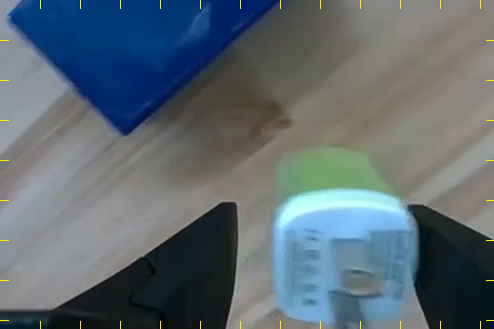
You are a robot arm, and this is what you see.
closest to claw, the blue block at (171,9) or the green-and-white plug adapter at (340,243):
the green-and-white plug adapter
